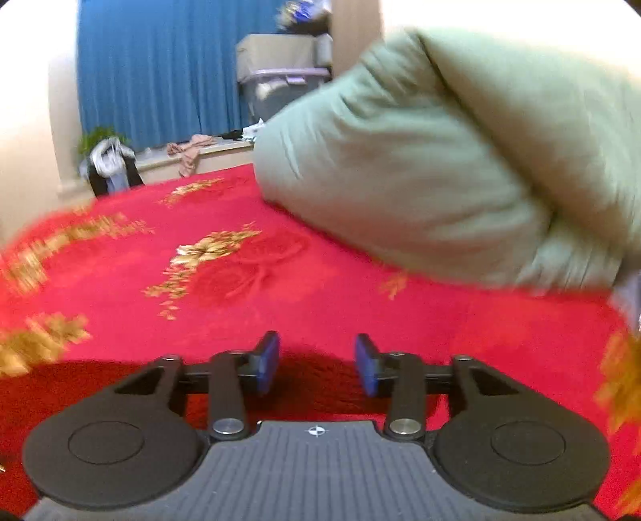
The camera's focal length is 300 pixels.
Operator: I want to know how far pixel (367, 198) is from the camera. A rough figure will do.
Robot: 51 centimetres
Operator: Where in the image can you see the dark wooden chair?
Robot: not in view
Operator: Where in the image can you see the big pale green pillow?
Robot: (421, 160)
Operator: What distance separates pixel (400, 237) from the camera? A rough figure will do.
Robot: 51 centimetres
